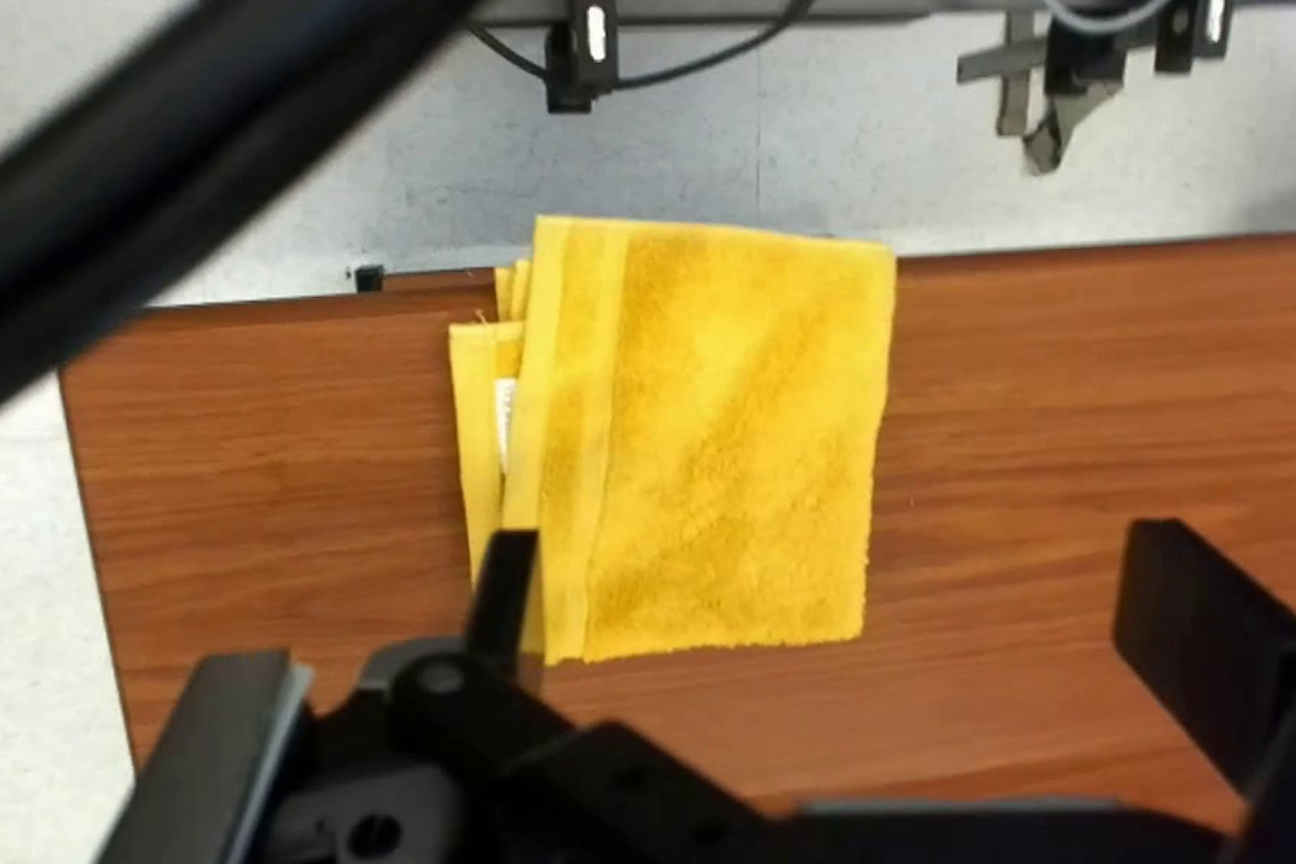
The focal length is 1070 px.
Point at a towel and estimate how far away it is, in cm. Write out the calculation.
Location: (698, 335)
Opposite edges: (652, 652), (677, 225)
Span in the image = √((677 - 652)² + (652 - 225)²) = 428 px
Actual span ≈ 17.1 cm
Distance from the camera = focal length × actual span / span in the image = 1070 × 17.1 / 428 = 42.8 cm
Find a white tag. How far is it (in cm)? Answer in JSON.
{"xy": [505, 386], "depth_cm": 40.9}
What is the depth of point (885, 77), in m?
1.150
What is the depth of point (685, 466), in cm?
42.6
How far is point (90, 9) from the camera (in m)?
1.018
